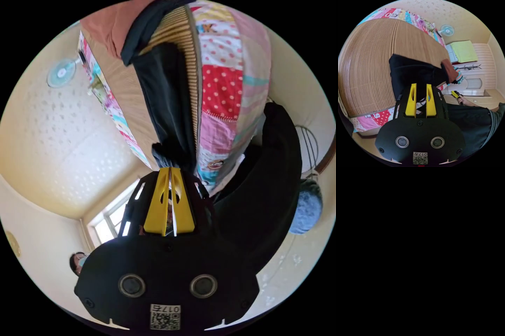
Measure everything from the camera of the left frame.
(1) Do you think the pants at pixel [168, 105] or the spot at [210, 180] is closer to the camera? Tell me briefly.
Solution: the pants at pixel [168, 105]
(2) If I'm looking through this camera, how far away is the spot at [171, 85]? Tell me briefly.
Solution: It's 14.5 cm away.
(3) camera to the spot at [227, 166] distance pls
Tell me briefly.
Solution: It's about 28.4 cm away.
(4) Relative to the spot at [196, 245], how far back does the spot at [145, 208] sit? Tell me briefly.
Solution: Depth difference is 2.6 cm.
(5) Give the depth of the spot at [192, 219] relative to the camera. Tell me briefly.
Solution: The spot at [192, 219] sits about 6.4 cm away.
